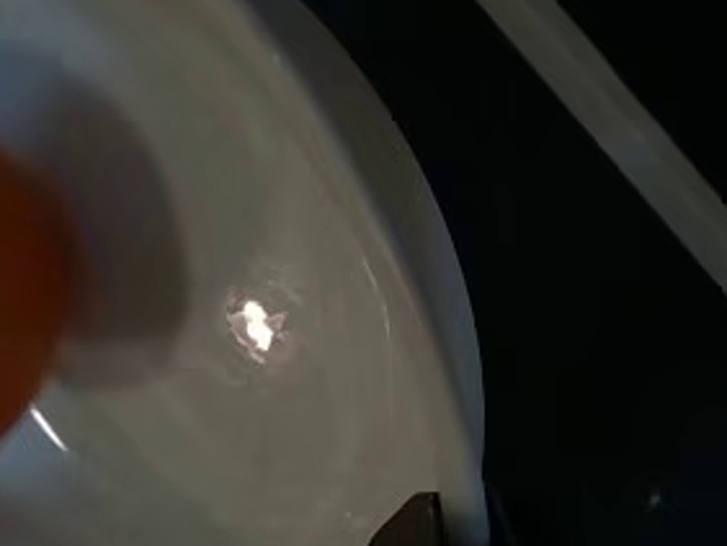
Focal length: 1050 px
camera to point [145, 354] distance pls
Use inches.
Somewhere near 6.3 inches.
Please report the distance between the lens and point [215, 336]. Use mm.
That's 150 millimeters.
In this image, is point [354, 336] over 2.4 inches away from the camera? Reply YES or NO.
YES
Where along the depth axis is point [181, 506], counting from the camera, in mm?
About 160 millimeters.
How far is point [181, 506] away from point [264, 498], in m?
~0.016 meters
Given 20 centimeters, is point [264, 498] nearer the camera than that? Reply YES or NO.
YES
